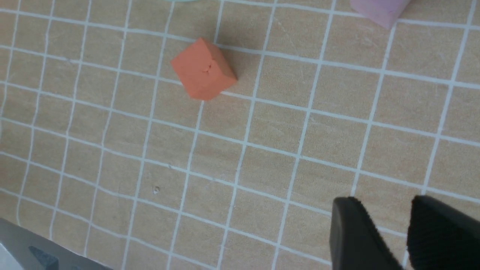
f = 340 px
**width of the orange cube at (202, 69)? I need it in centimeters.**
4.3 cm

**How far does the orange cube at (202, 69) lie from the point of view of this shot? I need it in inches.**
10.8 in

